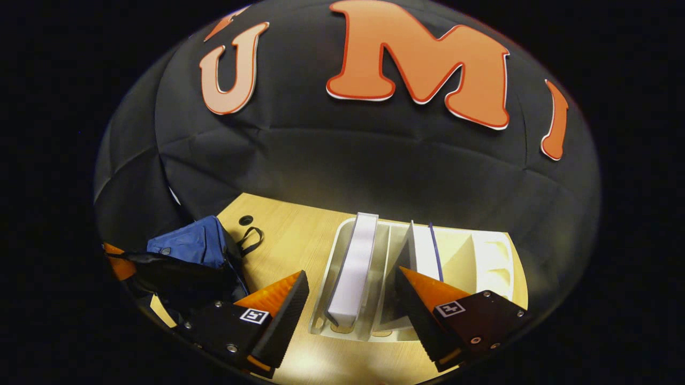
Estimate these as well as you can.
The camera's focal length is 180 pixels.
Question: What is the distance between the surface at (244, 169) and the surface at (235, 182), measured point to point?
a) 5.6 cm b) 8.0 cm c) 11.5 cm
Answer: c

Question: Tell me the distance between the camera and the surface at (284, 168).
a) 116.2 cm b) 73.3 cm c) 46.2 cm d) 184.2 cm
Answer: c

Question: Quick sanity check: the surface at (244, 169) more than 20 cm out from the camera?
a) Yes b) No
Answer: a

Question: Is the surface at (364, 270) more distant from the camera than 10 cm?
a) Yes b) No
Answer: a

Question: Straight-line distance, the surface at (265, 284) to the surface at (311, 208)?
a) 18.3 cm b) 33.6 cm
Answer: b

Question: Which of the surface at (311, 208) and the surface at (225, 158) is the camera farther from?
a) the surface at (311, 208) b) the surface at (225, 158)
Answer: a

Question: Is the surface at (235, 182) out past 30 cm from the camera?
a) No b) Yes
Answer: b

Question: Tell me the distance between the camera and the surface at (265, 284).
a) 23.9 cm b) 34.7 cm c) 50.2 cm
Answer: b

